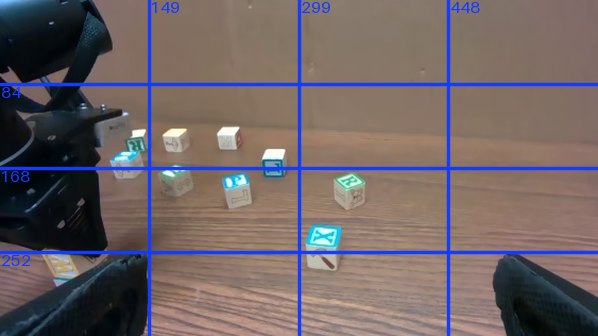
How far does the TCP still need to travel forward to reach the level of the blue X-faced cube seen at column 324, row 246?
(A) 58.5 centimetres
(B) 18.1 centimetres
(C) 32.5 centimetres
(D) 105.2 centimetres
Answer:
B
